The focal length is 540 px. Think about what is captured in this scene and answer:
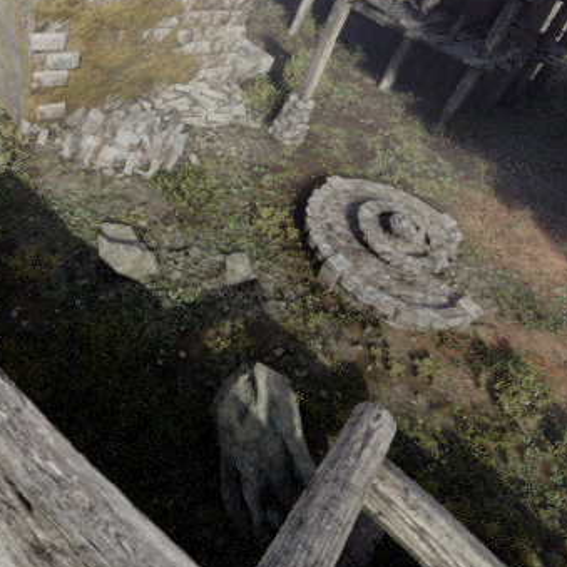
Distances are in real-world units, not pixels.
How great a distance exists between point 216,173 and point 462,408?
22.6 feet

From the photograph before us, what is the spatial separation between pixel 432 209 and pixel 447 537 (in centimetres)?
910

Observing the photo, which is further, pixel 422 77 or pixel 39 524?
pixel 422 77

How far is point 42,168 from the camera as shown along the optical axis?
34.6ft

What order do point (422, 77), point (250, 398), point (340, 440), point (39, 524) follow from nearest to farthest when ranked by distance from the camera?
point (39, 524) < point (340, 440) < point (250, 398) < point (422, 77)

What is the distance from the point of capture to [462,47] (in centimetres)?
1642

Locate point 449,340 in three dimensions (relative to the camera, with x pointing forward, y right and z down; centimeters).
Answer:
(1078, 305, 95)

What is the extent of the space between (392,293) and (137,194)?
5491 millimetres

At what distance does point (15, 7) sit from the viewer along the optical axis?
31.0ft

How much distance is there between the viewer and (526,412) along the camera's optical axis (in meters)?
10.3

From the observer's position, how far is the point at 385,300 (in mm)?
10335

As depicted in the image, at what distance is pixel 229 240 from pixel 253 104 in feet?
19.6

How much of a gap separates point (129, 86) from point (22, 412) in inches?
407

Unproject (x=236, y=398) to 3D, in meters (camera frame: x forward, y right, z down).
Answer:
(7.71, -0.68, 1.51)

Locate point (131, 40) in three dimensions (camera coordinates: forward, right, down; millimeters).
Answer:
(11166, -3462, -5526)

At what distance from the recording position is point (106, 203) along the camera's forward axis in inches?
410

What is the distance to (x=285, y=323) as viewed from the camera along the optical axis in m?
9.79

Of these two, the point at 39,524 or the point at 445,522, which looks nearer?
the point at 39,524

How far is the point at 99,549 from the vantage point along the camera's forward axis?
11.2 feet

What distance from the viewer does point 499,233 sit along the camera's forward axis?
553 inches

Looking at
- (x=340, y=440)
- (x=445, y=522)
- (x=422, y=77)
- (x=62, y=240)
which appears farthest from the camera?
(x=422, y=77)

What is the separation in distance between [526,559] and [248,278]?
5.64m

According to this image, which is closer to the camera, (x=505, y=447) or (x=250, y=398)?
(x=250, y=398)
